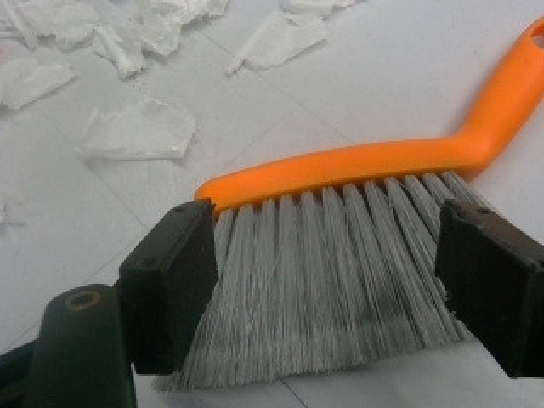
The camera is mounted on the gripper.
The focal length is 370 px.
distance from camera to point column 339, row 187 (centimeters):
14.4
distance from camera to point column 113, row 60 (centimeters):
20.1
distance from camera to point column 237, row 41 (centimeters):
20.1
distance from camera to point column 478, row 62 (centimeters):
18.3
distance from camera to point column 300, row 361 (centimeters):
11.7
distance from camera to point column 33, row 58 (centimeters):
20.9
